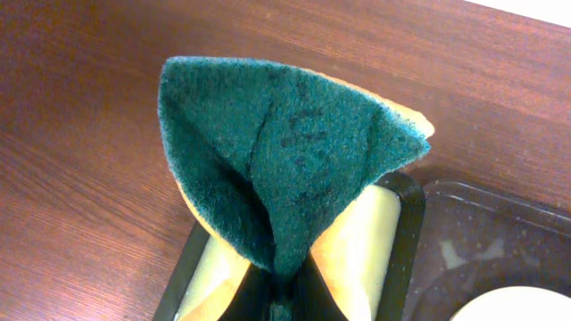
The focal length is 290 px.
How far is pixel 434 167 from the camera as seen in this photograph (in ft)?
1.036

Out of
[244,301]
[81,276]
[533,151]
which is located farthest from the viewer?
[533,151]

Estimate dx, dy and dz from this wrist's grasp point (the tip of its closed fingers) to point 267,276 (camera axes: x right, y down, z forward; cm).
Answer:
(-0.4, -0.4, -2.2)

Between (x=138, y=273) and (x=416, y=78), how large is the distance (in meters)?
0.373

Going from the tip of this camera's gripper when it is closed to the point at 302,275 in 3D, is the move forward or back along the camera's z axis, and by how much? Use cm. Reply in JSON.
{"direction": "back", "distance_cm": 2.3}

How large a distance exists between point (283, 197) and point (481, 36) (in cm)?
42.0

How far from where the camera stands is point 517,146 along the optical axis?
0.324m

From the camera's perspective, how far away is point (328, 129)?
81 mm

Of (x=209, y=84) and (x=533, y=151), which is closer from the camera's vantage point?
(x=209, y=84)

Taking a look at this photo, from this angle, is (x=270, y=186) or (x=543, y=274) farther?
(x=543, y=274)

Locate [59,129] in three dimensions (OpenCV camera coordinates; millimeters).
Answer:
(-256, -36, 323)

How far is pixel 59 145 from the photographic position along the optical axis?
12.50 inches

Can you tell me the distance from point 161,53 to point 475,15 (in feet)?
1.345

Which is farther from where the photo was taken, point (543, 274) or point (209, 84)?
point (543, 274)

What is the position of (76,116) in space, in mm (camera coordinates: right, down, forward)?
(-241, -51, 329)

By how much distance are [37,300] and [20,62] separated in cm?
27.9

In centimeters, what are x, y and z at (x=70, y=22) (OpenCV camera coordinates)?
(-27.9, -17.9, 37.0)

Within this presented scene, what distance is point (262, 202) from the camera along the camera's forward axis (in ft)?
0.276

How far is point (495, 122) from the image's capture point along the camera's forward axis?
333 mm

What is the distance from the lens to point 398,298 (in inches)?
9.96

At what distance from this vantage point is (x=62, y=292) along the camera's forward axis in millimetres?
271

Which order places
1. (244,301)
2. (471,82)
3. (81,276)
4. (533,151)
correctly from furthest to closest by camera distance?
(471,82) > (533,151) > (81,276) > (244,301)

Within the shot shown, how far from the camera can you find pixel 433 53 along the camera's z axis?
36.1 cm

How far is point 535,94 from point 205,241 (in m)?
0.414

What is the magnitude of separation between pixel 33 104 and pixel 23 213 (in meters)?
0.128

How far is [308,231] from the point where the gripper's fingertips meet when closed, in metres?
0.020

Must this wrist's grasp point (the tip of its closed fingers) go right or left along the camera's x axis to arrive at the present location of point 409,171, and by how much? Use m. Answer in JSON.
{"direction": "right", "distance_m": 0.134}
